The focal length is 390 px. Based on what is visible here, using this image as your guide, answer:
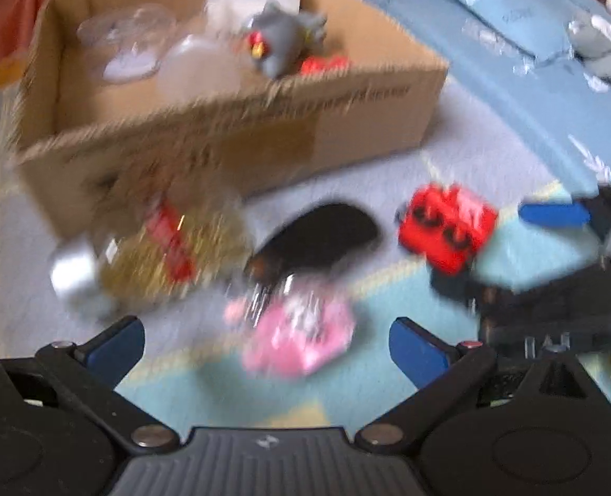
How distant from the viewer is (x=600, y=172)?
1.690 feet

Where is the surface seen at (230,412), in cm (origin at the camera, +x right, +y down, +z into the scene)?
(-3.2, 7.5, 16.3)

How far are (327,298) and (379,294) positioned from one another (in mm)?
47

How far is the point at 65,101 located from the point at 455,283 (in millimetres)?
290

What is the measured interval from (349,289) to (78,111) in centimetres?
22.1

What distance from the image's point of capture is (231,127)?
0.583ft

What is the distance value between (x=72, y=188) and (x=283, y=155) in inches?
4.44

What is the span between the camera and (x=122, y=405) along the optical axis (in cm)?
6.7

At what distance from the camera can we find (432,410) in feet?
0.22

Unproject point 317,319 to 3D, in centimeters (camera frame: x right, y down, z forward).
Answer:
(0.5, 3.1, 16.8)

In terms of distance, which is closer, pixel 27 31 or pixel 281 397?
pixel 281 397

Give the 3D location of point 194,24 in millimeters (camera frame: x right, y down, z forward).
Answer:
(-107, -223, 333)

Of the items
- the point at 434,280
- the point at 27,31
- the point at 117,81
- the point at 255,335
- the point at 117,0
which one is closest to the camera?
the point at 255,335

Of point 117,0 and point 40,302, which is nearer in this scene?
point 40,302

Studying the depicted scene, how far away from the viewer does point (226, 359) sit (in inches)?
6.97

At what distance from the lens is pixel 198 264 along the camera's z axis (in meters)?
0.17

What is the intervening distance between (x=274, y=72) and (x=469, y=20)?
0.79 metres

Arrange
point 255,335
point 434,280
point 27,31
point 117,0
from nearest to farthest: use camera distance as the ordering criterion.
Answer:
point 255,335 < point 434,280 < point 117,0 < point 27,31

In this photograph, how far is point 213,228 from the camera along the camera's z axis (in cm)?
17.4

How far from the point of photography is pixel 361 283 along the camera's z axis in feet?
0.69

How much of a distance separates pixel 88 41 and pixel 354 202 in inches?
8.68

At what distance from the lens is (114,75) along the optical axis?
0.25 meters

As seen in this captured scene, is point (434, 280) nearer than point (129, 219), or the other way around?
point (129, 219)
